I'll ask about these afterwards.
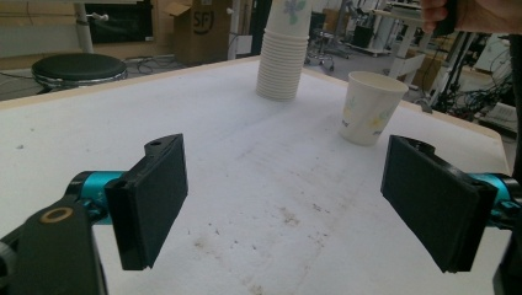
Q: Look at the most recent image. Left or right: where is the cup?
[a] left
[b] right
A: [b]
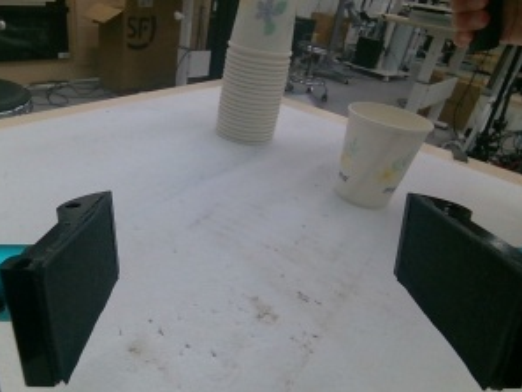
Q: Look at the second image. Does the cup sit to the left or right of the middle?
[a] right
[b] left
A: [a]
